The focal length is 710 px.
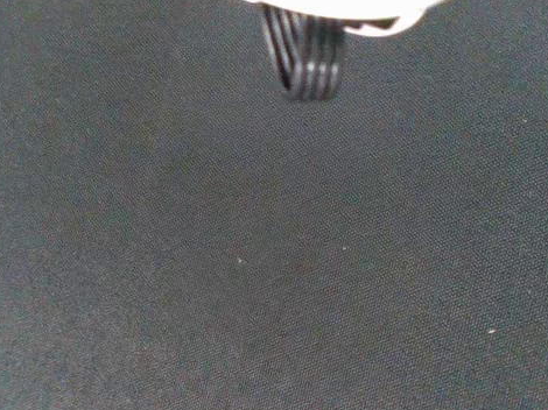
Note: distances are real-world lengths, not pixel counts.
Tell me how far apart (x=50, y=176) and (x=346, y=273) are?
96 millimetres

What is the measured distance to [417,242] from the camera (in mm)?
196

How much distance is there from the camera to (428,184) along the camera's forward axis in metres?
0.198

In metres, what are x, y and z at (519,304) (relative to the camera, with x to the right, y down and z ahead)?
(0.064, 0.026, 0.189)

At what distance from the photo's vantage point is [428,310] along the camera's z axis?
19.3 centimetres

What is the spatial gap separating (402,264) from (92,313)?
0.092 metres

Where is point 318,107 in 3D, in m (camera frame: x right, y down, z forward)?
(0.013, -0.028, 0.207)

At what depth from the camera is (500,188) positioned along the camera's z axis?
0.194 m

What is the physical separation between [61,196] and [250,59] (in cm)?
7.1

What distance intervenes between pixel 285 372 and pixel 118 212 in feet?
0.226

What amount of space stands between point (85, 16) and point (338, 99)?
8.5 cm

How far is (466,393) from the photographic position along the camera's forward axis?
188 millimetres

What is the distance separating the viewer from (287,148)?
0.679 feet

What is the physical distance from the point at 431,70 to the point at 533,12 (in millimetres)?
30

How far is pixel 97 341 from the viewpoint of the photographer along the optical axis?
0.209 meters

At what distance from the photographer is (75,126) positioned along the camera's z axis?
221 mm

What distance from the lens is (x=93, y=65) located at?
0.731 ft

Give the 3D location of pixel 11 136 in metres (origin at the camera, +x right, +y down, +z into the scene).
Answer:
(-0.083, -0.022, 0.225)
